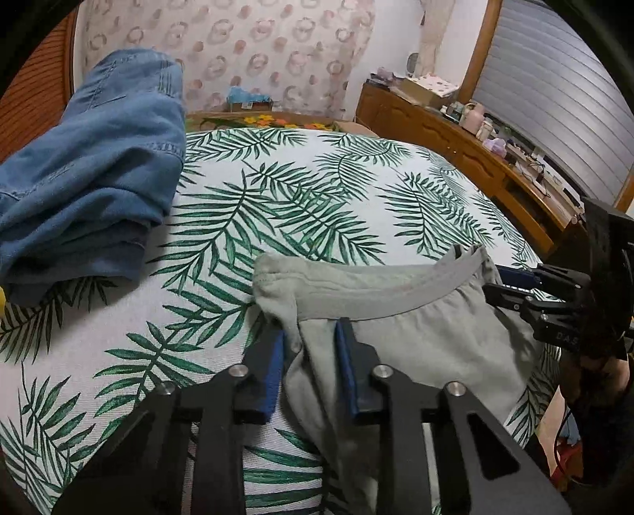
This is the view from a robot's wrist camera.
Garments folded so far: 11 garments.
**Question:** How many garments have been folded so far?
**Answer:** So far, 11 garments have been folded.

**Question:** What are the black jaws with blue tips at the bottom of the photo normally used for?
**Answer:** Gripping and moving objects

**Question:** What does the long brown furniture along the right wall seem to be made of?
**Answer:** Wood

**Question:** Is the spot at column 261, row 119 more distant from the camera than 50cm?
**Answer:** Yes.

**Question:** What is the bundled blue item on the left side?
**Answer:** It is a folded or bunched-up piece of denim clothing.

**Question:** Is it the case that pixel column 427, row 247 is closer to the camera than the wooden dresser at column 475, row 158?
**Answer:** Yes.

